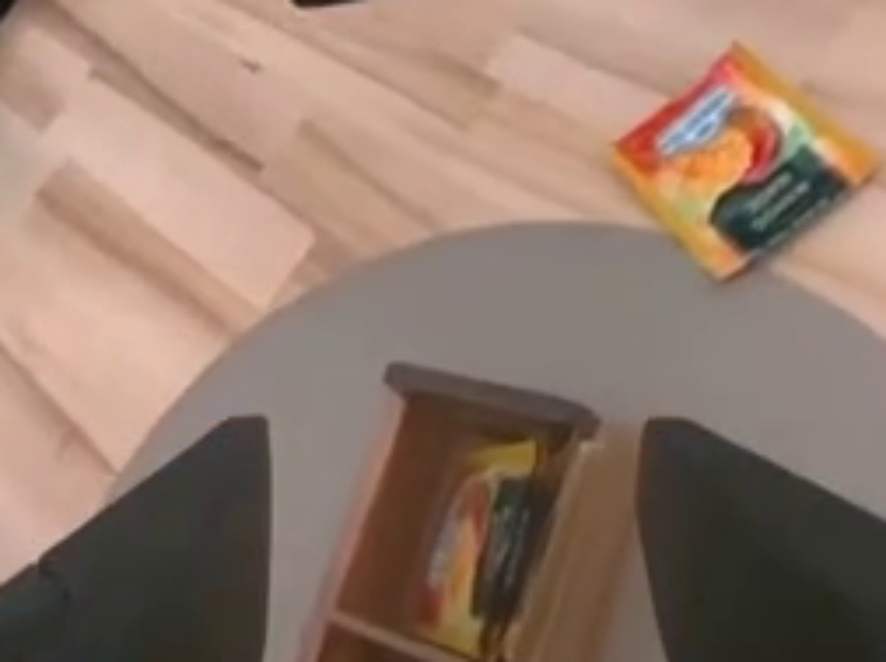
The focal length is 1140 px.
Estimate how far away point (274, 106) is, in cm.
53.8
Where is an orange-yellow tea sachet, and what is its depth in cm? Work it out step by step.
Position in the image: (737, 162)
Edge pixels: (665, 222), (809, 105)
Span in pixels = √((809 − 665)² + (222 − 105)²) = 186 px
Real span ≈ 6.5 cm
Depth = focal length × real span ÷ span in pixels = 1140 × 6.5 ÷ 186 = 39.8 cm
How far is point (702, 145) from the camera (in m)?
0.41
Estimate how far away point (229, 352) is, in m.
0.49
